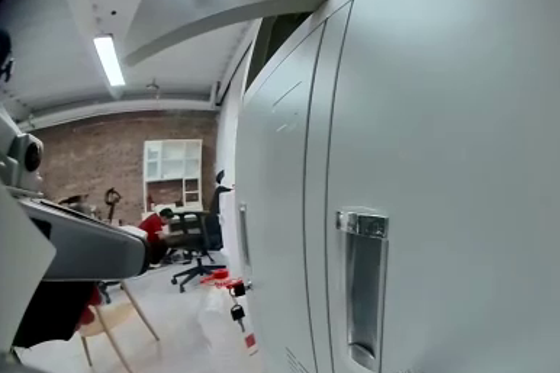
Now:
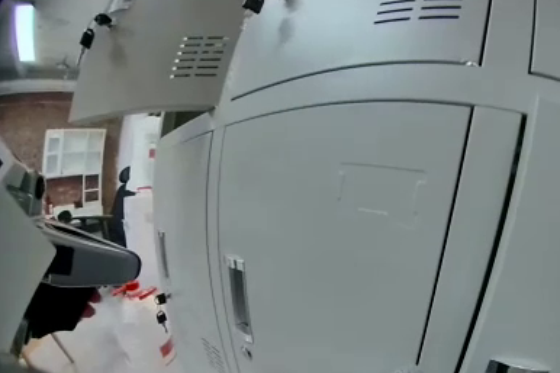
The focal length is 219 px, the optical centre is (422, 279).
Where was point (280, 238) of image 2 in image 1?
[544, 131]
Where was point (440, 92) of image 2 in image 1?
out of view
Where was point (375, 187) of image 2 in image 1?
out of view
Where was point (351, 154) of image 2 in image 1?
out of view
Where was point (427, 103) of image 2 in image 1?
out of view
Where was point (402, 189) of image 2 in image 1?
out of view
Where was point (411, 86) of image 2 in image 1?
out of view
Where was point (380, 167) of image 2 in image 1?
out of view
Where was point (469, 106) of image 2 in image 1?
out of view
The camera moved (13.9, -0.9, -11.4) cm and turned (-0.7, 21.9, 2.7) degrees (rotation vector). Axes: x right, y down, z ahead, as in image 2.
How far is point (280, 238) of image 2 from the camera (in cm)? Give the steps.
Match in image 1: (544, 131)
Lens distortion: too large to triangulate
Depth by eye ≈ 17.6 cm
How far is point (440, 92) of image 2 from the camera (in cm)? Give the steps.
Match in image 1: out of view, so can't triangulate
Depth by eye ≈ 11.7 cm
